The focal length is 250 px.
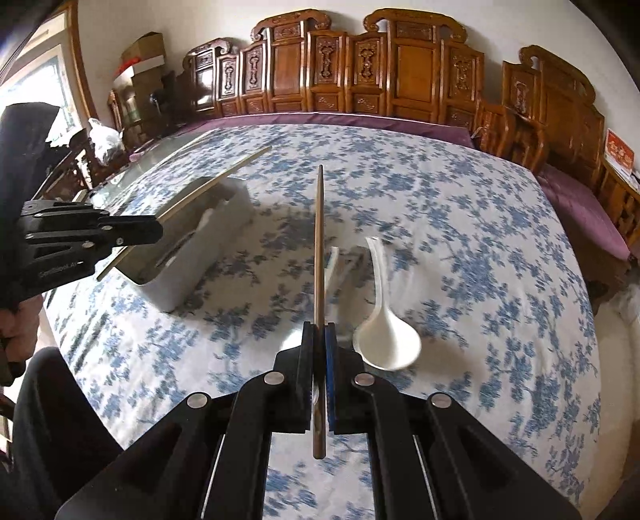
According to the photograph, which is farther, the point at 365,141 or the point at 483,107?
the point at 483,107

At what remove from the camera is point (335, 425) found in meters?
0.07

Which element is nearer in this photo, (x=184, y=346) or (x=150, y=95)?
(x=184, y=346)

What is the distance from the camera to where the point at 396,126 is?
896mm

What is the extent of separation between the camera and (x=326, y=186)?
39.0 centimetres

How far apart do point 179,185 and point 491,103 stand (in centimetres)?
105.1

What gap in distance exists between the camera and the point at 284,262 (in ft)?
0.95

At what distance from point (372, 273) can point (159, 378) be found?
258mm

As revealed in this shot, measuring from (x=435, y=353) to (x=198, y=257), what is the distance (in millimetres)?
275

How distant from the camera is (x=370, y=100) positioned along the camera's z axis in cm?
101.6

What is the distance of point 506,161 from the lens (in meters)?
0.46

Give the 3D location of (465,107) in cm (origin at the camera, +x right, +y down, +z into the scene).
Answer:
(70.0, -77.6, 83.0)

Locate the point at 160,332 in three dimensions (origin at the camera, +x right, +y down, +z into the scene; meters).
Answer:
(-0.182, 0.072, 0.235)

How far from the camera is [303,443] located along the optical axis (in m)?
0.16

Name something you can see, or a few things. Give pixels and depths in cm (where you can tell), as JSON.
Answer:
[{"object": "box", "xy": [208, 256], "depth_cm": 28.4}, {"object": "brown chopstick", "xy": [319, 240]}, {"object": "ceramic spoon", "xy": [386, 340], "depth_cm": 20.3}]

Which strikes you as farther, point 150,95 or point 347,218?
point 150,95

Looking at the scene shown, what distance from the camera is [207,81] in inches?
49.04

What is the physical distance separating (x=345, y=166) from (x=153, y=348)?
0.42 metres
